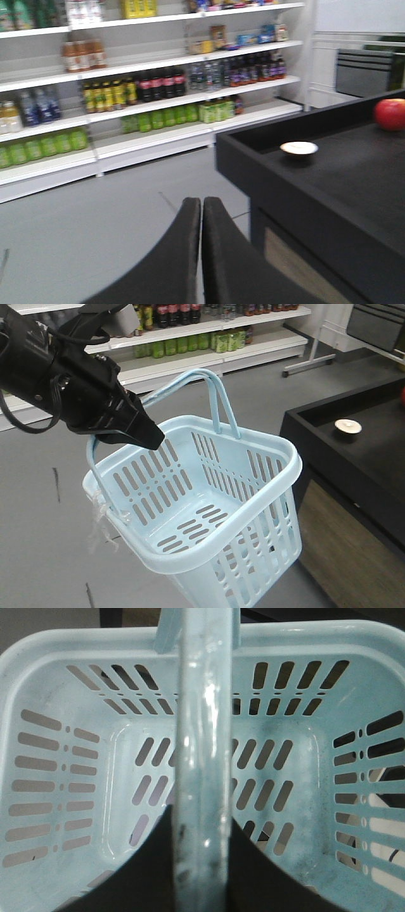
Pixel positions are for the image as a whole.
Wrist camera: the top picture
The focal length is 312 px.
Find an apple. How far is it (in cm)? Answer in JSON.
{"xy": [390, 114], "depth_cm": 83.2}
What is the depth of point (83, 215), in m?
1.865
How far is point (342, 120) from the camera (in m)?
0.890
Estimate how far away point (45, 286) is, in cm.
137.6
